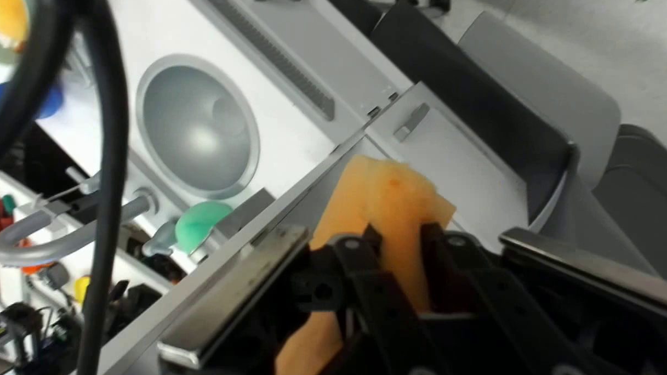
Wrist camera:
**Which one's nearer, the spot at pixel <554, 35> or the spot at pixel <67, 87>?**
spot at pixel <67, 87>

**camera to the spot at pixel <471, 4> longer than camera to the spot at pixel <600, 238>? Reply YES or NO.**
YES

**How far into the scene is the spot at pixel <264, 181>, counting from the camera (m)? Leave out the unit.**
0.424

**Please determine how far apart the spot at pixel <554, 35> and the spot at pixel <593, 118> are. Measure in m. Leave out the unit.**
0.691

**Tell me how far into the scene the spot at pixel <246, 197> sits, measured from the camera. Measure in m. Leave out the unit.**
0.440

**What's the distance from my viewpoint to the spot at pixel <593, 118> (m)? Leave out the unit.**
0.497

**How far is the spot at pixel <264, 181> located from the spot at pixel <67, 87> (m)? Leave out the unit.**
0.279

